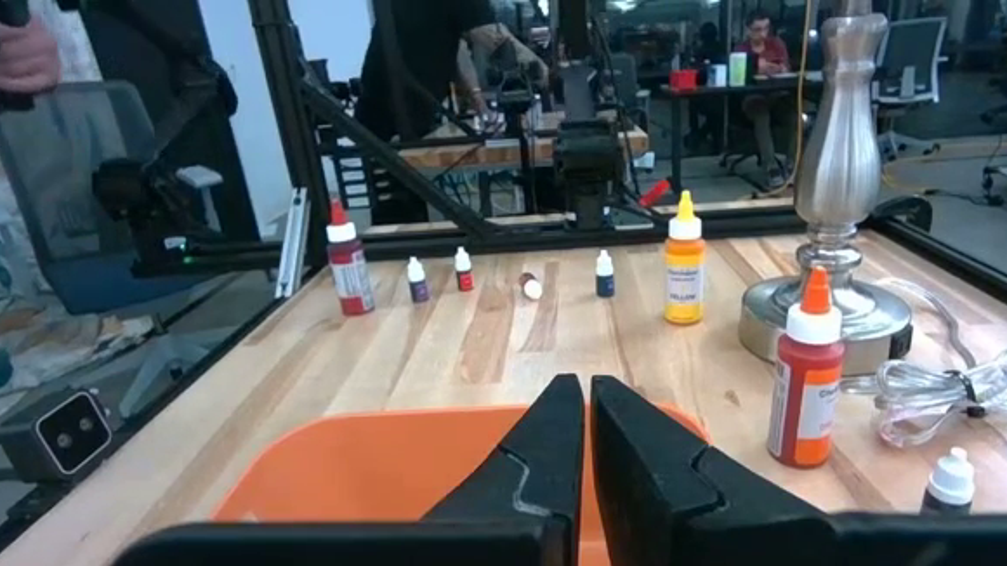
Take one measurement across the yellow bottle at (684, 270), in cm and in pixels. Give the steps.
Real span ≈ 11.8 cm
Edges: (684, 191), (684, 323)
Span in pixels = 323 - 191 = 132 px
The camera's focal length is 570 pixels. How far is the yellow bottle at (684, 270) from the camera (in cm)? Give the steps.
Distance from the camera = focal length × real span / span in pixels = 570 × 11.8 / 132 = 51.0 cm
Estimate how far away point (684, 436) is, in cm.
8.0
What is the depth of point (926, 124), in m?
3.943
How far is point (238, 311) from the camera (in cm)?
268.6
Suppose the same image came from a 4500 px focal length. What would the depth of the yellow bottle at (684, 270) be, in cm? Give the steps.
Distance from the camera = focal length × real span / span in pixels = 4500 × 11.8 / 132 = 402.3 cm
